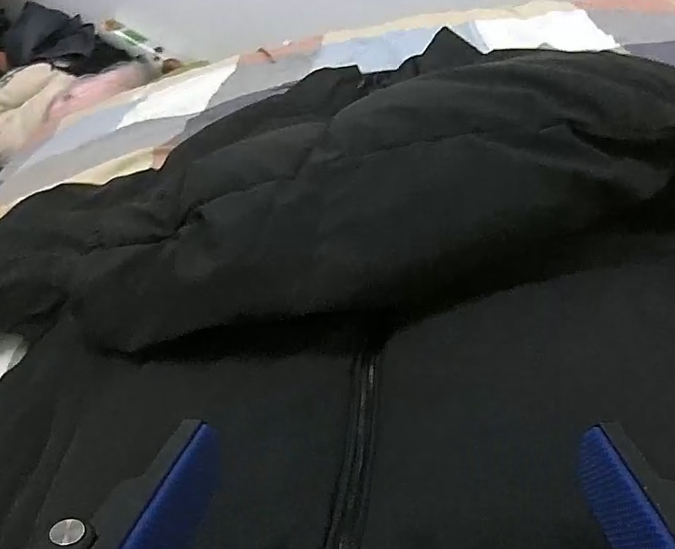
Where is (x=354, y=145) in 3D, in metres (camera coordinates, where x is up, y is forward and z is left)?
(0.070, 0.273, -0.008)

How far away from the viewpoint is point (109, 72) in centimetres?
161.7

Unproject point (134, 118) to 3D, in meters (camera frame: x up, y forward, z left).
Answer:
(0.264, 0.809, 0.352)

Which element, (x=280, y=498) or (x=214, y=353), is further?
(x=214, y=353)

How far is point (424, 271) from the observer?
236 millimetres

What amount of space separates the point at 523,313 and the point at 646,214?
0.301 feet

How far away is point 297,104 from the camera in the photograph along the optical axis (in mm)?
507

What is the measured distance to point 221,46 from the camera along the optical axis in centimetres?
178.0

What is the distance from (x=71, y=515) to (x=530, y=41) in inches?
27.74

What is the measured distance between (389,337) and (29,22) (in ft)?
6.636

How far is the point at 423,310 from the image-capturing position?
0.815 feet

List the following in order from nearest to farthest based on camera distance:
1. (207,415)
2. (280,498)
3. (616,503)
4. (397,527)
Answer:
(616,503)
(397,527)
(280,498)
(207,415)

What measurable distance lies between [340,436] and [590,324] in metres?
0.120

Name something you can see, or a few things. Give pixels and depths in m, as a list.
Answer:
- black jacket [484, 245]: 0.233 m

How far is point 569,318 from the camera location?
0.705 ft

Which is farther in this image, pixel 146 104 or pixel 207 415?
pixel 146 104

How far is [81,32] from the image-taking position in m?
1.645

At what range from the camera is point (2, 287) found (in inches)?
14.78
